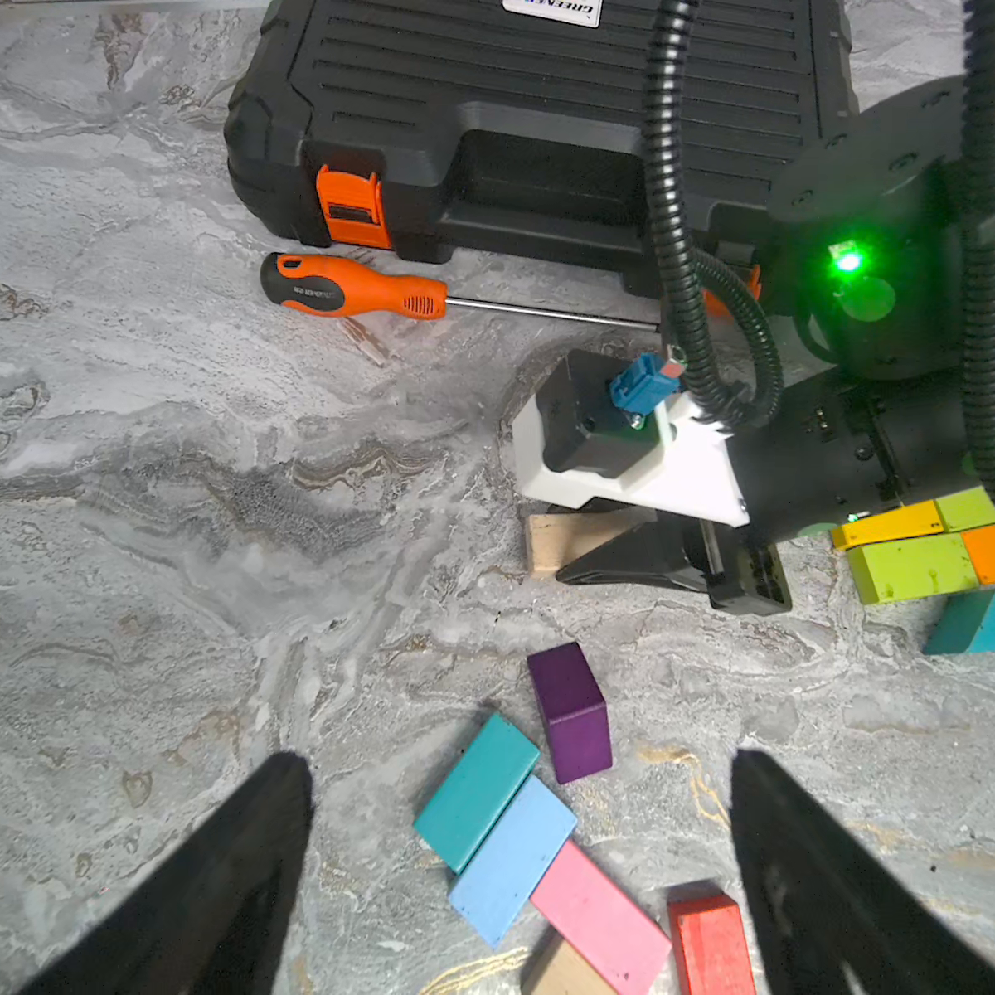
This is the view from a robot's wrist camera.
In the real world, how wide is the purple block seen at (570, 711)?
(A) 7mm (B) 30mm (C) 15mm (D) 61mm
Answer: B
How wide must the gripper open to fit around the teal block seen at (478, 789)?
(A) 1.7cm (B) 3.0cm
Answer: B
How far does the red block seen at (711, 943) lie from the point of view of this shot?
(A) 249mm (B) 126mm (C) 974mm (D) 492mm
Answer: A
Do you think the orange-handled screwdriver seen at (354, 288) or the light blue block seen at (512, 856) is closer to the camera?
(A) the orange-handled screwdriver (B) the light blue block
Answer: B
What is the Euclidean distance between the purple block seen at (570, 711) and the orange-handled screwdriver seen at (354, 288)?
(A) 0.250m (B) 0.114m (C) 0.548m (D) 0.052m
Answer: A
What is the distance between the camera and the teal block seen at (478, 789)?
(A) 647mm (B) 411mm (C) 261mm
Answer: C
